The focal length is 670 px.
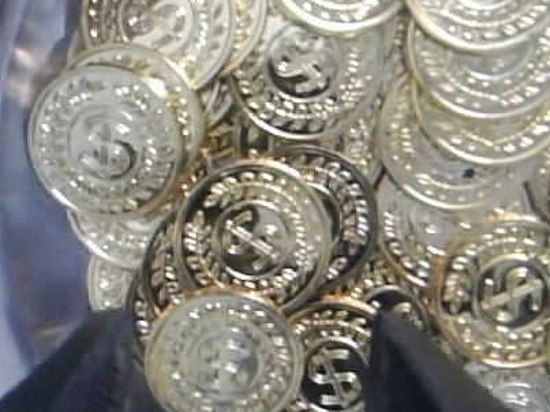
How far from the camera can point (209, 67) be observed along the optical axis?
0.142m

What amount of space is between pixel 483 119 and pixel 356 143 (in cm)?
2.7

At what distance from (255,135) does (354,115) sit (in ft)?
0.072

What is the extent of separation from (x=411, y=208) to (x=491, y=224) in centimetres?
1.8

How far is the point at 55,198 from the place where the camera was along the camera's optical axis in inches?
5.67

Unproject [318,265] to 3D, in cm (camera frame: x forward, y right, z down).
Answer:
(14.8, 1.0, 1.3)

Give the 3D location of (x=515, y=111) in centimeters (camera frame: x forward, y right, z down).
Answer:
(14.4, 5.1, -2.0)

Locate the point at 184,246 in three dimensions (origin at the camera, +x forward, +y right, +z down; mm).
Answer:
(146, -20, 9)

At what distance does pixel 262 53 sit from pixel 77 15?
40mm

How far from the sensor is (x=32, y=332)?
5.79 inches

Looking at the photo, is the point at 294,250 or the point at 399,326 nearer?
the point at 399,326

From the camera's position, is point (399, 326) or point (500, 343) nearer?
point (399, 326)

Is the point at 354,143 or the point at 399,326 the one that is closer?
the point at 399,326

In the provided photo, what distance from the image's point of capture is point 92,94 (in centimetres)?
13.8

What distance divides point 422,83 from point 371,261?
0.041 m

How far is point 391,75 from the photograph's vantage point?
0.147m

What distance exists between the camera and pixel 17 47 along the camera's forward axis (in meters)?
0.137

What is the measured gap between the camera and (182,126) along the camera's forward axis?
5.52 inches

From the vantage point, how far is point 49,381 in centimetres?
8.9

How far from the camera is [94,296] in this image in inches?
5.95

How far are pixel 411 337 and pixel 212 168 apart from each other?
0.062 m
